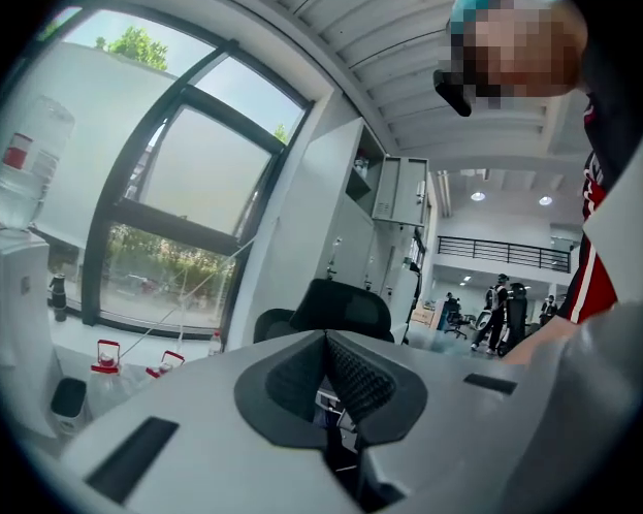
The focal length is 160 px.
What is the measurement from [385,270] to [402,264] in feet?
1.173

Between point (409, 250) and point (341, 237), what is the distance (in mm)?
1030

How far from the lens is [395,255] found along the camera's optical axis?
1.055 m

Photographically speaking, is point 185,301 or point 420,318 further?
point 420,318

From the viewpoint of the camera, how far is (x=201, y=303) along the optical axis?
95.1cm

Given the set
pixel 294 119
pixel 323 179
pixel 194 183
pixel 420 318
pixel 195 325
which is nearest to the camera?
pixel 323 179

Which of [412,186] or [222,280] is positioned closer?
[412,186]

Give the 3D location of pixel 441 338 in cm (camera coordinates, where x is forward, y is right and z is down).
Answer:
(301.6, 290.6, 200.3)

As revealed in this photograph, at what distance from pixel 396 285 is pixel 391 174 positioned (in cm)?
84.6

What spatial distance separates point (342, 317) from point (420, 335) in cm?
375.0

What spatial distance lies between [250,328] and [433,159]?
245.7cm

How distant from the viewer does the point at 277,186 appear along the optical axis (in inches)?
40.99

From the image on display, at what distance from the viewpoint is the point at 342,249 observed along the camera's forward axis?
62.5 cm

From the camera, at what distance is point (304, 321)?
43.3 centimetres

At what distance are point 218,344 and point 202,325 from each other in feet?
1.233

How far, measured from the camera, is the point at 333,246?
587mm

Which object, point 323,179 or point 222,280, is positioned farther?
point 222,280

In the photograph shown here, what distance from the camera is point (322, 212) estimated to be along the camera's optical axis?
604 mm

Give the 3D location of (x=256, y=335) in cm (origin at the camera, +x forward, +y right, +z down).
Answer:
(40.3, -18.5, 22.5)

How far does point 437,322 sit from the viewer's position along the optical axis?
12.841 feet

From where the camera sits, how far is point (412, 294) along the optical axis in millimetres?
1495

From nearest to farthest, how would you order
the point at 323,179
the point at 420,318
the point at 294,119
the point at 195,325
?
the point at 323,179
the point at 195,325
the point at 294,119
the point at 420,318

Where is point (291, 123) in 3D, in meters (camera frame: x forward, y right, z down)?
(1.153, -0.280, -1.217)
